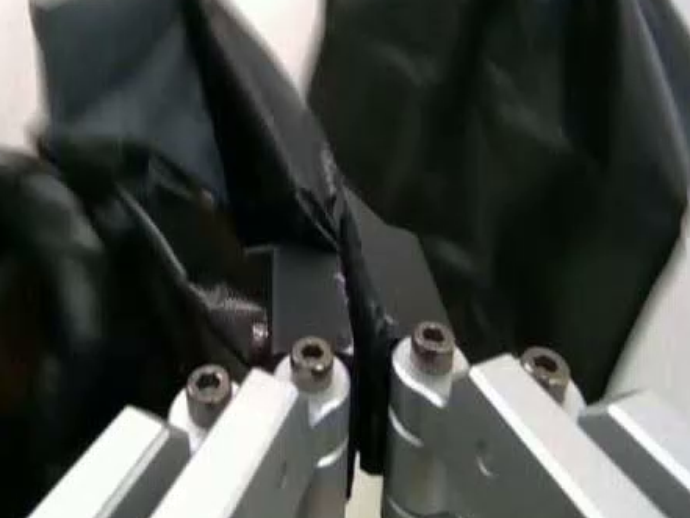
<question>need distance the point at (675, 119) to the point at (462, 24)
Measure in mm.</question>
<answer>137</answer>
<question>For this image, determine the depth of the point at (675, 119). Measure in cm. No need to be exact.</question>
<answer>30</answer>
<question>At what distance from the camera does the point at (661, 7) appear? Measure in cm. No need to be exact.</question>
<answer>31</answer>
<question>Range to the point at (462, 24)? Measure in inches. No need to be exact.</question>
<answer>14</answer>
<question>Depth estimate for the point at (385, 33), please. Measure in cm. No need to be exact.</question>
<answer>38</answer>
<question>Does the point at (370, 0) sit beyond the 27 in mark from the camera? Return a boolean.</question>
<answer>false</answer>
